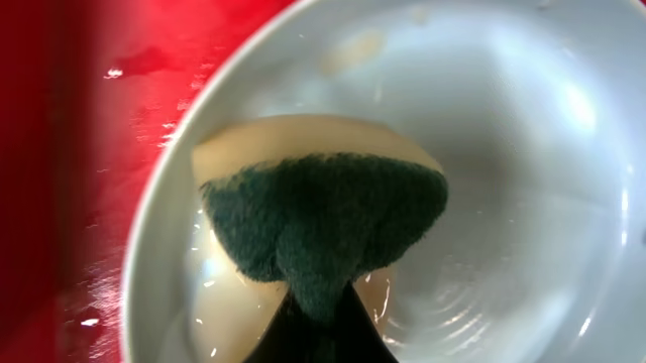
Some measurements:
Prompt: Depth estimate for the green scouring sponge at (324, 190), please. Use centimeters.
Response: roughly 7 cm

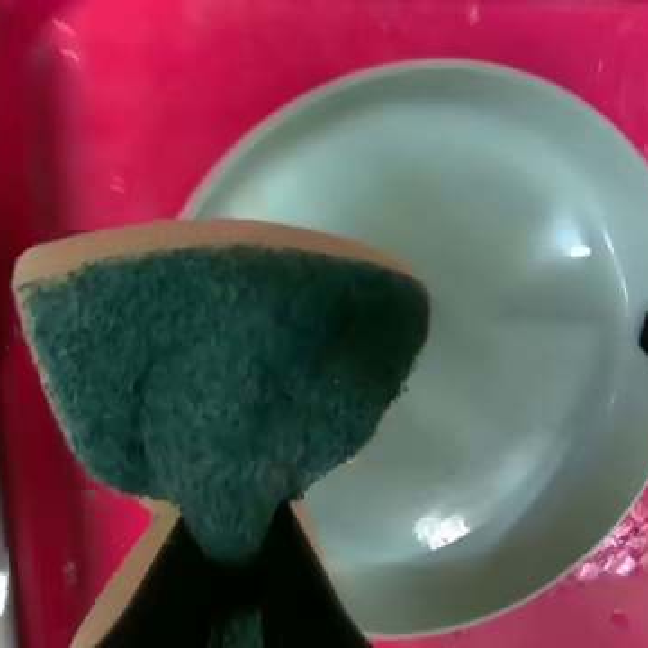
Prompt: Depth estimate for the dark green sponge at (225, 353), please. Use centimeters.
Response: roughly 8 cm

